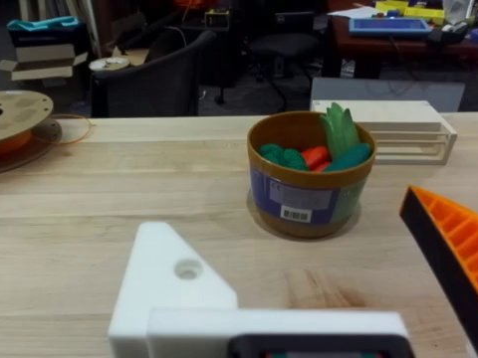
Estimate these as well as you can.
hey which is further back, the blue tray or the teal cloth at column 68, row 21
teal cloth
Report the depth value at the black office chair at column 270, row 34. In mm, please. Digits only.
2720
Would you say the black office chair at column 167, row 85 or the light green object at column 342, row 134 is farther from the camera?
black office chair
